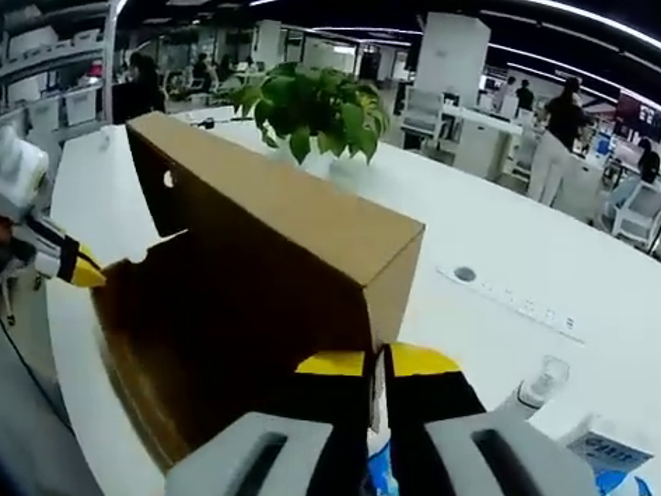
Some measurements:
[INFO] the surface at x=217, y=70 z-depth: 4836 millimetres
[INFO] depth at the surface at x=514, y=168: 2464 millimetres
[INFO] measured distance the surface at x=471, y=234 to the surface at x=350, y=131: 345 millimetres
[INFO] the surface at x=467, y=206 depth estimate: 700 millimetres
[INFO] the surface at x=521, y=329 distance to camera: 360 millimetres
